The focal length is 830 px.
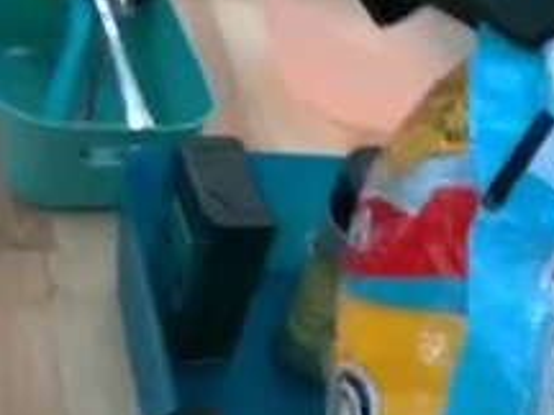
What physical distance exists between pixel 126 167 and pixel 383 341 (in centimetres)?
24.1

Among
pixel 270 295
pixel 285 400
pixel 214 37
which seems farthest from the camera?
pixel 214 37

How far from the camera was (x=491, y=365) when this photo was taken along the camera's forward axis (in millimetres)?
109

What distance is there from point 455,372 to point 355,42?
0.511 meters

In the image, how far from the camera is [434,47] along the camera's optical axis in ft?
1.937

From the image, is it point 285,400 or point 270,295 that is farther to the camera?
point 270,295

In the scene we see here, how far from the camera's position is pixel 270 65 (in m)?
0.575

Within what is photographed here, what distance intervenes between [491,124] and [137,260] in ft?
0.710

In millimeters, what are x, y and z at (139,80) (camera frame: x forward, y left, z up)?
(480, 75, 69)

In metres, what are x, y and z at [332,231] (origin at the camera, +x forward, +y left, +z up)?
(0.331, -0.022, -0.010)

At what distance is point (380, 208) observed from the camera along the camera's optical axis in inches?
5.35

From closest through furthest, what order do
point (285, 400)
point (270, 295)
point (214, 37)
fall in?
point (285, 400) → point (270, 295) → point (214, 37)

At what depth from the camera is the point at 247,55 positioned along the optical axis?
0.575 m

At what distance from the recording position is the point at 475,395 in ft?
0.359

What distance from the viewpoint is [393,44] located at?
0.605 metres

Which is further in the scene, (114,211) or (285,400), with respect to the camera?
(114,211)

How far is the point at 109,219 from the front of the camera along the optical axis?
0.422 m

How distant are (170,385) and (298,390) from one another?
0.108m

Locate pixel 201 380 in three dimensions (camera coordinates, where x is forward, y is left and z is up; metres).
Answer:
(0.362, 0.033, -0.076)

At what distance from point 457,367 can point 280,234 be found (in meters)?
0.300

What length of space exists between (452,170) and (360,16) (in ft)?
1.616

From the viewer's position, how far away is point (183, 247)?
336 millimetres
